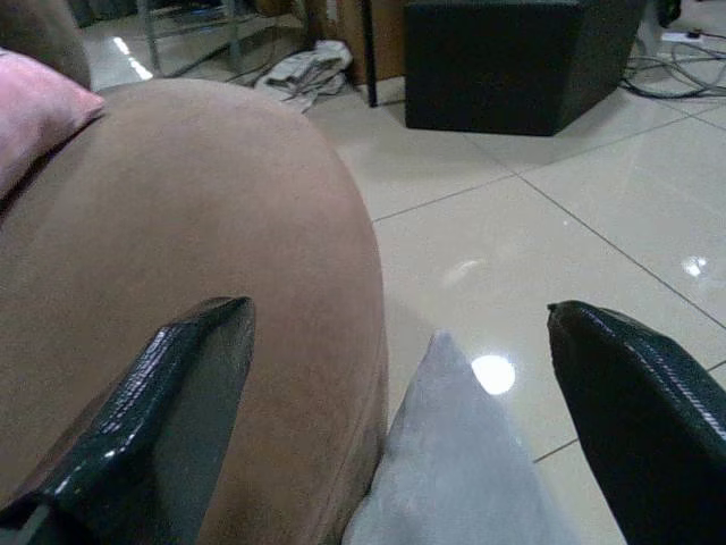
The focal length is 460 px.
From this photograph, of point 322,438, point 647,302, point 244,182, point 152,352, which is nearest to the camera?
point 152,352

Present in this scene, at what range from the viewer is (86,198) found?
355mm

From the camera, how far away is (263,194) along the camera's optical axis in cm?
36.7

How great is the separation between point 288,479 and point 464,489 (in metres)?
0.091

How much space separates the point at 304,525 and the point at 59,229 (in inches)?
10.31

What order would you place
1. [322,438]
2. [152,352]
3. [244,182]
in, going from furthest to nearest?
[244,182], [322,438], [152,352]

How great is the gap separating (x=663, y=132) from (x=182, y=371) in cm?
133.4

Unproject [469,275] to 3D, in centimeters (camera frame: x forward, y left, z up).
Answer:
(82.8, -18.1, -0.6)

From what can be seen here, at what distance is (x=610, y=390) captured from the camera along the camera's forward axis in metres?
0.081

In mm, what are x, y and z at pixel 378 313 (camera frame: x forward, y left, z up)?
(339, -8, -30)

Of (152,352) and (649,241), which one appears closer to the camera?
(152,352)

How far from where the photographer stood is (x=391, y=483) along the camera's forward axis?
0.815 ft

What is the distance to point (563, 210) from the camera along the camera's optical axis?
3.064 feet

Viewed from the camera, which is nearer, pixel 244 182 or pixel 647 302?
pixel 244 182

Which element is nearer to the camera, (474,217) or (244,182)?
(244,182)

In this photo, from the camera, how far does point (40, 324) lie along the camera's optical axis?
0.268 meters

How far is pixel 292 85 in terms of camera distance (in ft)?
4.534

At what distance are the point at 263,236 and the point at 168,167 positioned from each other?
4.96 inches

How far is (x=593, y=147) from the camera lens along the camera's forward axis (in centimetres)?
109.1

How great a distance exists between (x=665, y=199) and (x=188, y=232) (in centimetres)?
95.9

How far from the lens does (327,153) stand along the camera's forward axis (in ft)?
1.543

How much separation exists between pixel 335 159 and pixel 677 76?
4.375ft

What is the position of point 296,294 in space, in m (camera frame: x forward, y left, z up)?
(0.298, 0.045, -0.014)
